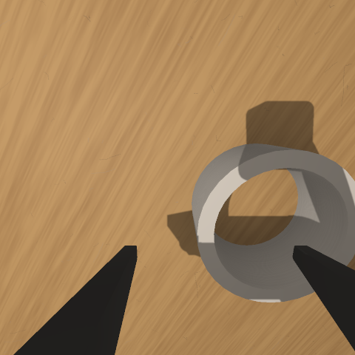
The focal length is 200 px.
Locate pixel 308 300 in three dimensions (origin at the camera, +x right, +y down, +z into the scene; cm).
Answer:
(12.1, 11.3, 18.1)

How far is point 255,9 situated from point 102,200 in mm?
171

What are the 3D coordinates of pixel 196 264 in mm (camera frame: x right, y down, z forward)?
(17, 75, 172)

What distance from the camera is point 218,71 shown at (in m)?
0.14

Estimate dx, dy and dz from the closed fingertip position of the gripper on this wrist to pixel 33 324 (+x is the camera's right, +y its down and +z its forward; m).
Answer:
(-0.156, 0.096, 0.077)

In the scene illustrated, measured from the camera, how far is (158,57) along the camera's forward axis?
134 millimetres

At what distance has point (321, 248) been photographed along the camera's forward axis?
0.412ft

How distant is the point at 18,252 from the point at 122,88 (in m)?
0.16

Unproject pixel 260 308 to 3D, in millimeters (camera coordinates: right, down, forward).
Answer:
(77, 121, 183)

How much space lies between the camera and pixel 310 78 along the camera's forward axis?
13.7 cm

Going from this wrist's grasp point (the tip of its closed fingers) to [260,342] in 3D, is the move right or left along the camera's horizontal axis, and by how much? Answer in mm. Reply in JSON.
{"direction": "right", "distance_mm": 59}

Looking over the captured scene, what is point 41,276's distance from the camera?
17.5 cm

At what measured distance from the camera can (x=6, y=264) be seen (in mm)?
173

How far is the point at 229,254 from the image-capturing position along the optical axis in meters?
0.15

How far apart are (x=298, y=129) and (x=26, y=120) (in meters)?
0.20

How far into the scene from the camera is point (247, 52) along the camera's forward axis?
133 millimetres

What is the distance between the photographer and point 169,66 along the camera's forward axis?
13.5cm

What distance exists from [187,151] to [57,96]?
99 mm

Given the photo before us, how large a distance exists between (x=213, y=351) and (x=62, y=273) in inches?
6.38

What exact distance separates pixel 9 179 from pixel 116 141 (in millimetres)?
89
